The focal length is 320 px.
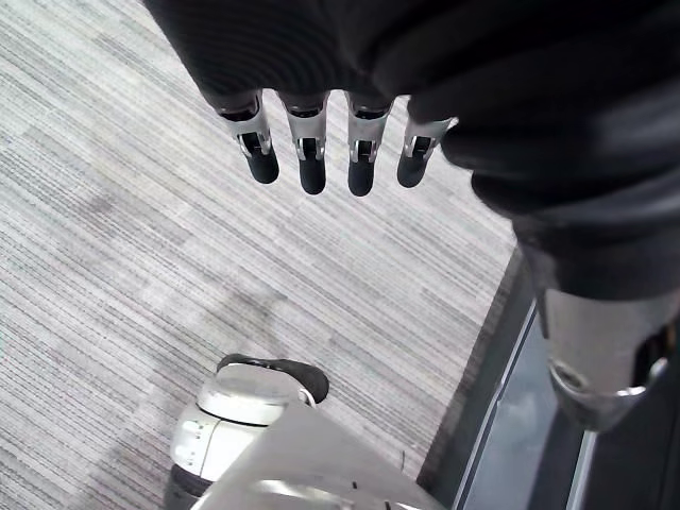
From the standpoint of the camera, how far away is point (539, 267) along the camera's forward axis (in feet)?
0.248

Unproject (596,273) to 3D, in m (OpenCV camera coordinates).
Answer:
(0.050, 0.002, 0.067)

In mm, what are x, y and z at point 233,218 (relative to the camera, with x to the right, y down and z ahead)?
(-220, -87, 610)

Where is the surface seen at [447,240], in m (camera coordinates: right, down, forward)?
(0.214, -0.053, 0.713)

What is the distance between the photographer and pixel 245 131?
13.6 cm

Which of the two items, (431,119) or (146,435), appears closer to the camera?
(431,119)

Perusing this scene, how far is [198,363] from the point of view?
53.2 cm

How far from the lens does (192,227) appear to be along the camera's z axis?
0.587 m

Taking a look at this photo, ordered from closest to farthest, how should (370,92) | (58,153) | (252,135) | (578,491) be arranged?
(370,92), (252,135), (578,491), (58,153)

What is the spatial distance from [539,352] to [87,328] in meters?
0.724

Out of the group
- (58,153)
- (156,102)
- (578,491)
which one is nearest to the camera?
(578,491)

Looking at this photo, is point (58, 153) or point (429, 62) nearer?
point (429, 62)

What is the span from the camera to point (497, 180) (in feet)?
0.224

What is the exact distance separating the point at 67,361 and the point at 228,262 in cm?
27.6

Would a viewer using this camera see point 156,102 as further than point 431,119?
Yes

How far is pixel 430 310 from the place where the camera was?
2.150ft

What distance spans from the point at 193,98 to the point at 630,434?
993 millimetres

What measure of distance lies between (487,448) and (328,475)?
0.394m

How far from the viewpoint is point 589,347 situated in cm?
8.1

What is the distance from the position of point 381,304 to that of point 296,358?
19.0 cm

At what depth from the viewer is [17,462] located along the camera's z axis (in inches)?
17.33

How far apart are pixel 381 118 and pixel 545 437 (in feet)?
1.833

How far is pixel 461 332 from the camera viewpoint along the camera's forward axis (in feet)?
2.159
